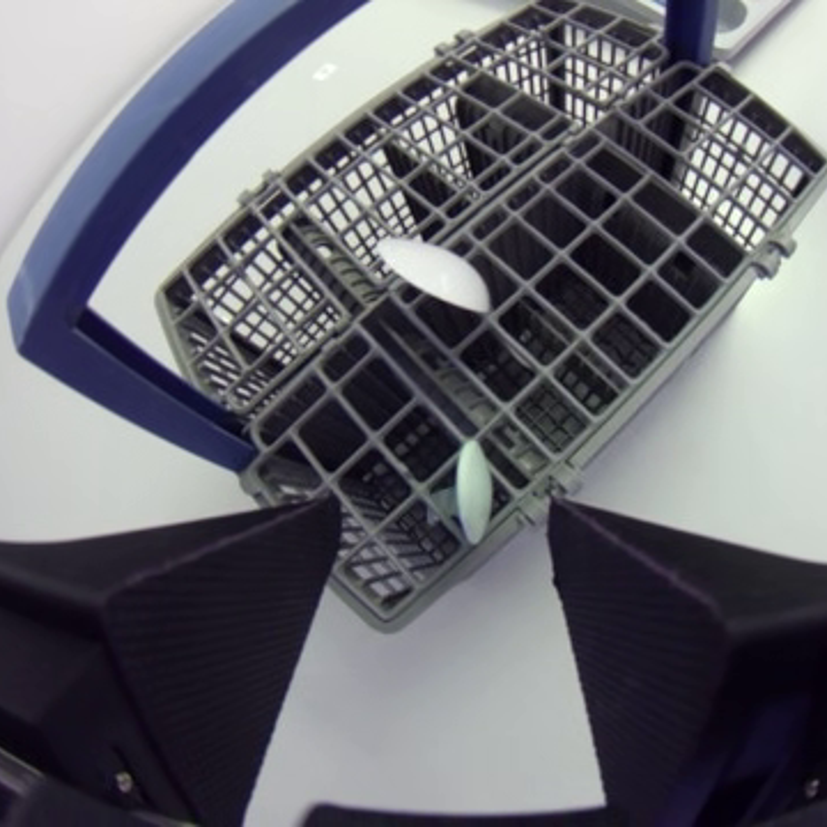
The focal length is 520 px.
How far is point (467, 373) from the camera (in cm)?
14.1
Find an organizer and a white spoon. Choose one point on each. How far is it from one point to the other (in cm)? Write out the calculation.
Organizer: pixel (573, 159), depth ≈ 15.6 cm
White spoon: pixel (430, 267), depth ≈ 11.5 cm
Difference across the image ≈ 6.2 cm
Depth difference = 15.6 - 11.5 = 4.1 cm
Straight-line distance = √(difference across the image² + depth difference²) = √(6.2² + 4.1²) = 7.4 cm
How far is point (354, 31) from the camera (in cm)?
37.8
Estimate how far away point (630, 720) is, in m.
0.06
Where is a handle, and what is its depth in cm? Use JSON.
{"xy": [251, 37], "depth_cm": 6.0}
